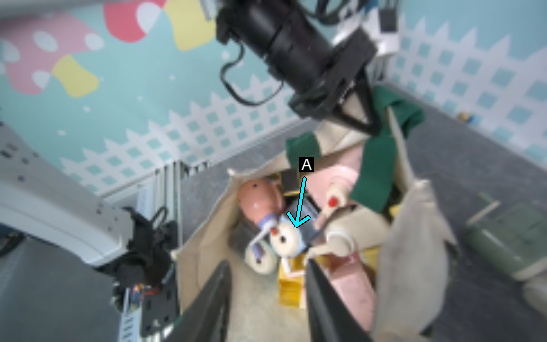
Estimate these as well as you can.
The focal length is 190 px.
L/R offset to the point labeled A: 40 millimeters to the right.
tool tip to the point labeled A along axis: 154 millimeters.
